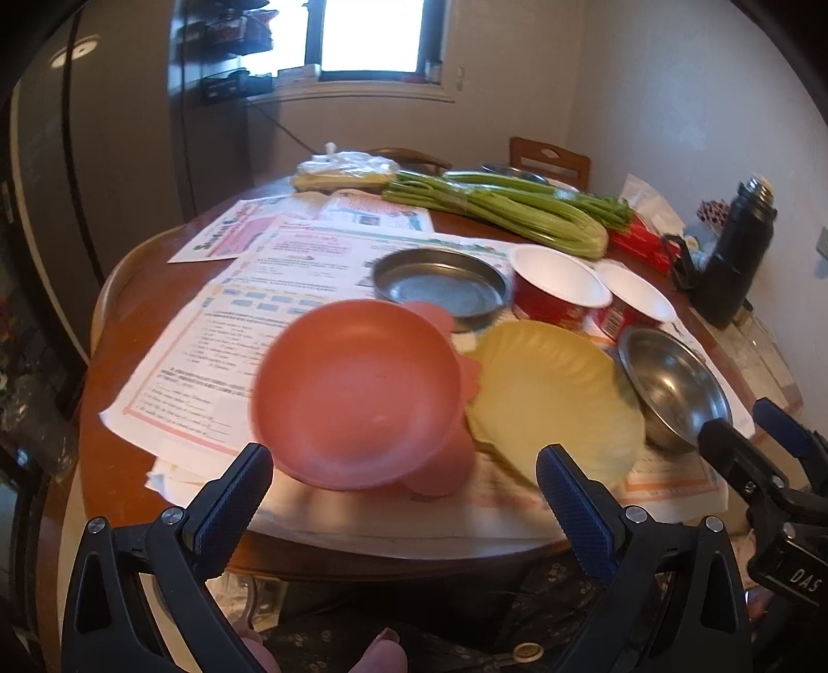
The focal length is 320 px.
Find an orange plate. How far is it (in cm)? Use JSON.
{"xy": [357, 391], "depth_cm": 21.7}
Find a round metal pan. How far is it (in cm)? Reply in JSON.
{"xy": [461, 283], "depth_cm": 34.2}
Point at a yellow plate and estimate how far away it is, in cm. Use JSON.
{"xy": [550, 386], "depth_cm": 23.4}
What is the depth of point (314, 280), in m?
0.32
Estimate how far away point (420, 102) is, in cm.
109.1
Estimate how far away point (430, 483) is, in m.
0.15
